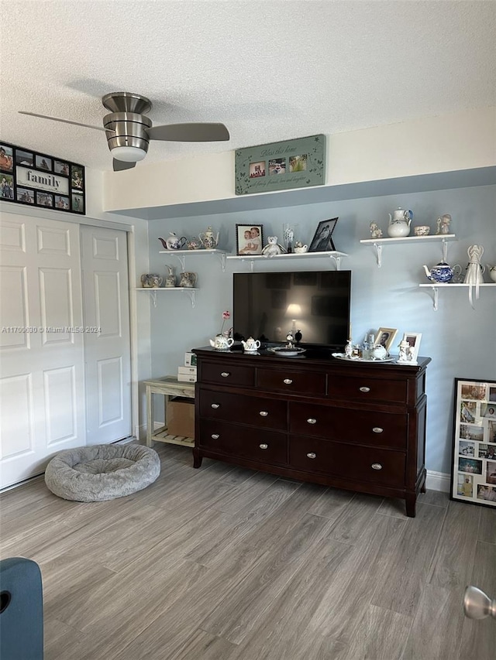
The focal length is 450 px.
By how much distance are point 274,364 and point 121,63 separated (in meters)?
2.07

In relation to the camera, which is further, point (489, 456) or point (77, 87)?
point (489, 456)

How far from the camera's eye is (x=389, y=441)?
2.93 meters

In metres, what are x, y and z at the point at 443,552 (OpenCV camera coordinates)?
(1.09, 1.24, 2.51)

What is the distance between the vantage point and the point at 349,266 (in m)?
3.48

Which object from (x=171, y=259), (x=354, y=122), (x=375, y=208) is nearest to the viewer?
(x=354, y=122)

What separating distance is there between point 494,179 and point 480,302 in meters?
0.79

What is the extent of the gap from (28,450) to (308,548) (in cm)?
223

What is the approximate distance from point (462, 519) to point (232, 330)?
2.21 m

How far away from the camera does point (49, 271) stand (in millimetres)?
3555

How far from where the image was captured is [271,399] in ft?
10.9

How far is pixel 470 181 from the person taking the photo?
289 centimetres

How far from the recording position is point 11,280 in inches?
129

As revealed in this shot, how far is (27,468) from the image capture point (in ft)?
11.3

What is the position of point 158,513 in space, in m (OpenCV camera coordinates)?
(-0.59, 1.21, 2.96)

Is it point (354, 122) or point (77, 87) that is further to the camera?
point (354, 122)

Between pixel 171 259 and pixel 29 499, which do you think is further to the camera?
pixel 171 259

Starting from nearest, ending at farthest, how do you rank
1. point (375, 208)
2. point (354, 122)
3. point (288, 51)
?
point (288, 51)
point (354, 122)
point (375, 208)

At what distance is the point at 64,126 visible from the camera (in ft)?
9.21

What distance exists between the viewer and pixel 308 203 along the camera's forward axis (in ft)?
11.7

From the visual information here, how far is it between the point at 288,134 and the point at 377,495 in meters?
2.48

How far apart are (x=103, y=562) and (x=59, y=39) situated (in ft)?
8.25

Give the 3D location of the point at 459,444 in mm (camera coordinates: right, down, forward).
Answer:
(1475, 801, 3139)
